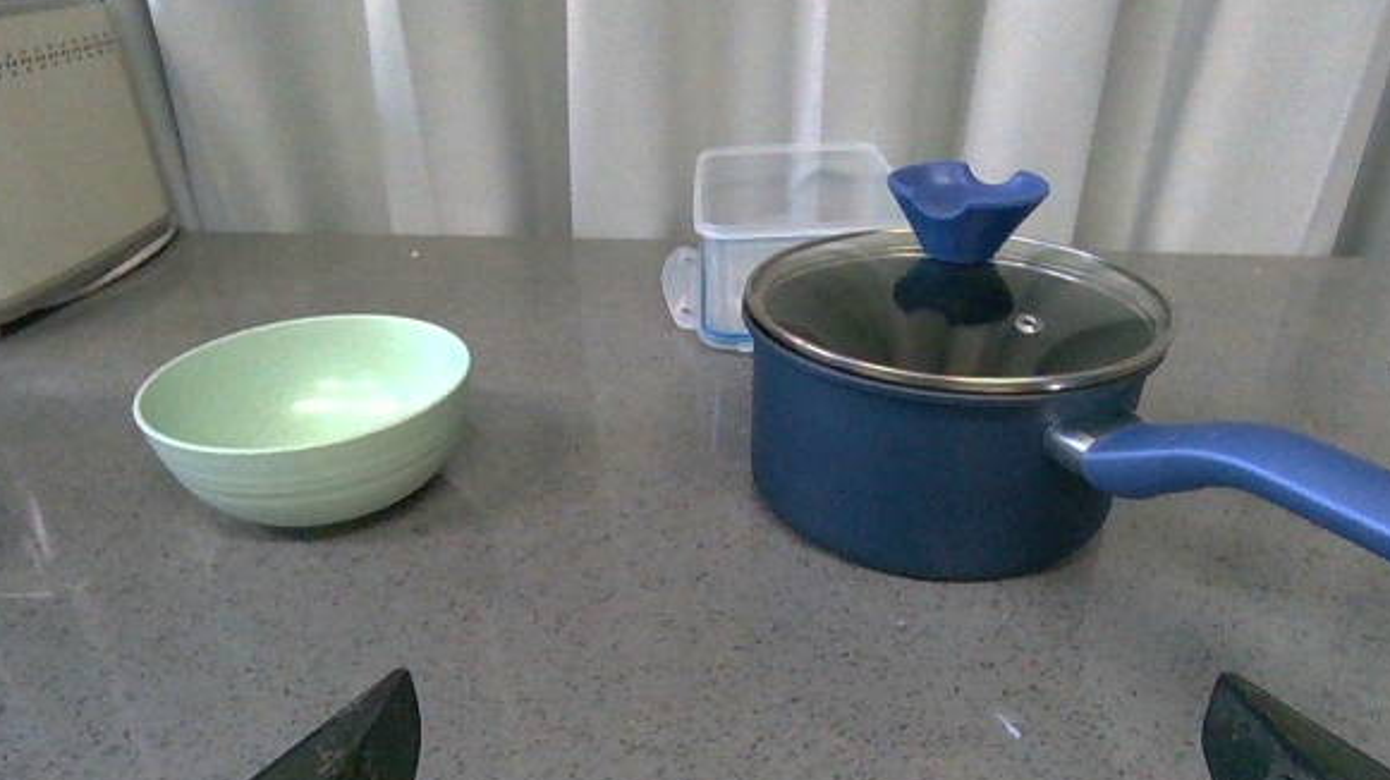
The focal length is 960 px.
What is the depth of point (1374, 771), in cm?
8.2
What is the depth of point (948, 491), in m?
0.351
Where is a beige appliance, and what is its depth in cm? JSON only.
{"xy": [58, 202], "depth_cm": 63.2}
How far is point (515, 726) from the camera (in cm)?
31.0
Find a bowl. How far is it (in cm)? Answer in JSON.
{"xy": [314, 422], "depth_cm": 46.4}
